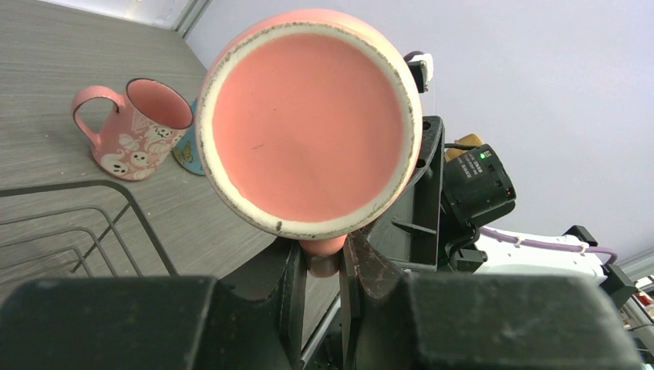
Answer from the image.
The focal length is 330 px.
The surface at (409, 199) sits 212 millimetres from the camera.
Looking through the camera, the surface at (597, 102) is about 583 millimetres away.
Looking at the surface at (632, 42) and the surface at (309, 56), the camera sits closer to the surface at (309, 56).
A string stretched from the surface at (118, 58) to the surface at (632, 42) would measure 883 millimetres.
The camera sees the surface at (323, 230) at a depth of 94 millimetres.
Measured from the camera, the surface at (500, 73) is 625 millimetres away.
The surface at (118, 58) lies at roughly 595 millimetres from the camera.
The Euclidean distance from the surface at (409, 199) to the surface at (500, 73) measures 543 millimetres.
